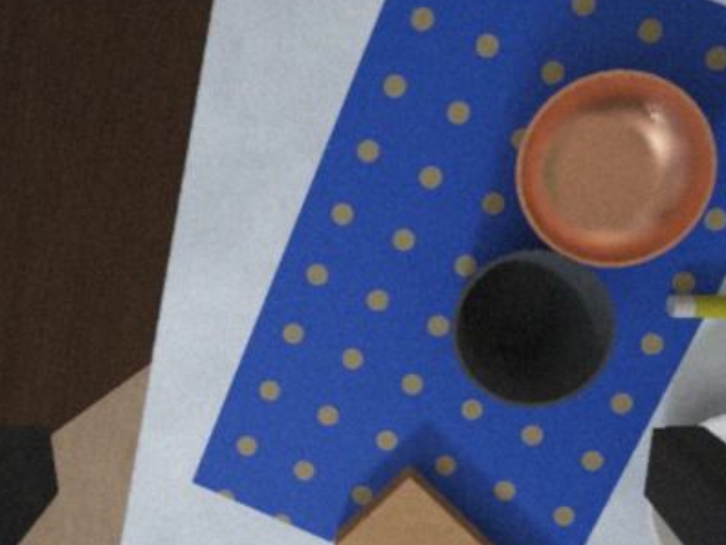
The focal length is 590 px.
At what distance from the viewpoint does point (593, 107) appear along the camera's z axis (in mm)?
384

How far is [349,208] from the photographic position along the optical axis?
407 millimetres

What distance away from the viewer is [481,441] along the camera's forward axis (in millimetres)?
426

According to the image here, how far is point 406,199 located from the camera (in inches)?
15.95

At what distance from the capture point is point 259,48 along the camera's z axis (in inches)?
15.59

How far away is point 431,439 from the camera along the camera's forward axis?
1.401 feet

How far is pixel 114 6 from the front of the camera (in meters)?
0.787

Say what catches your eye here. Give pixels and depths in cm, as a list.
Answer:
- bowl (616, 167): 39.3 cm
- cup (532, 329): 41.0 cm

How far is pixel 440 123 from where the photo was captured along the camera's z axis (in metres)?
0.398

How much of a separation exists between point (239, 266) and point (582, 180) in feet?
0.788

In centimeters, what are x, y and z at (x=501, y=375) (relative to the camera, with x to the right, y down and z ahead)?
(8.6, 6.3, 36.9)

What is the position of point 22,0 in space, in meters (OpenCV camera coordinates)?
(-0.355, -0.283, 0.604)

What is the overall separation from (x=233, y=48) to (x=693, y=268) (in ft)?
1.126
